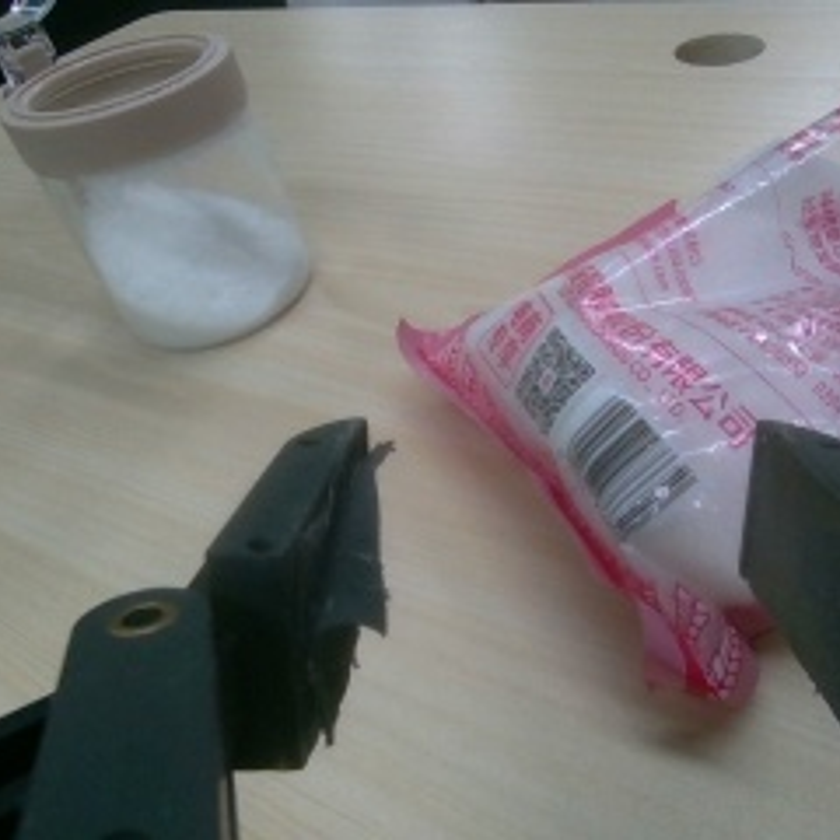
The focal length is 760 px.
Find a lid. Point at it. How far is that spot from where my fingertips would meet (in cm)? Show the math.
Where the fingertips would meet: pixel (548, 464), depth ~ 11.2 cm
Lid: pixel (96, 131), depth ~ 23.2 cm
Forward = object depth - fingertip depth = 23.2 - 11.2 = 12.0 cm
Right of the fingertips ~ -12.9 cm
Down from the fingertips ~ -9.5 cm
Distance = sqrt(forward**2 + right**2 + down**2) = sqrt(12.0**2 + (-12.9)**2 + (-9.5)**2) = 20.0 cm
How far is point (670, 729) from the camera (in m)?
0.165
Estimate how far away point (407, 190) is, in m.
0.363
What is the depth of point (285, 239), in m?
0.296
